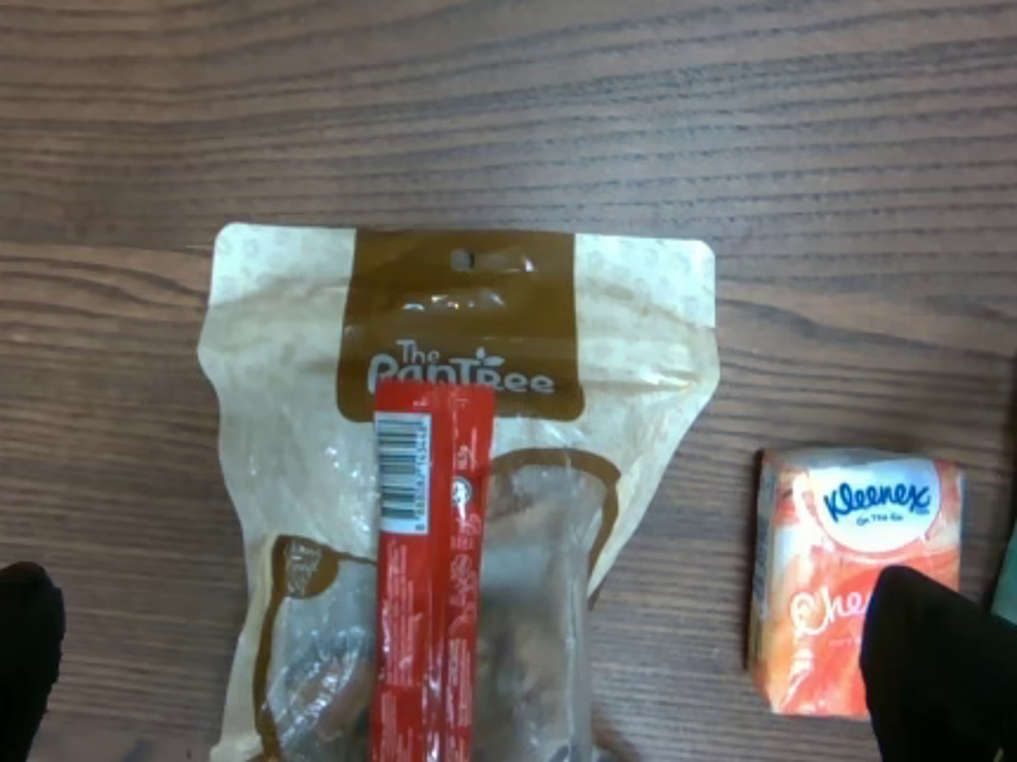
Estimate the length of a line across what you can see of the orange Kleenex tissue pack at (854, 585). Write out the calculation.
True span: about 7.8 cm
Endpoints: (846, 715), (864, 449)
Span in pixels = sqrt((864 - 846)^2 + (715 - 449)^2) = 267 px
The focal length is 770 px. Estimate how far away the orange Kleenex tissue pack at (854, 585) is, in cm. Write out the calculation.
Distance = focal length * true span / span in pixels = 770 * 7.8 / 267 = 22.5 cm
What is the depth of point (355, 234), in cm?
24.2
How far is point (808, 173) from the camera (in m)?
0.24
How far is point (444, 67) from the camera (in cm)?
24.1
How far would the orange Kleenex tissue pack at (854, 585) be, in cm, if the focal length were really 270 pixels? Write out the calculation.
Distance = focal length * true span / span in pixels = 270 * 7.8 / 267 = 7.9 cm
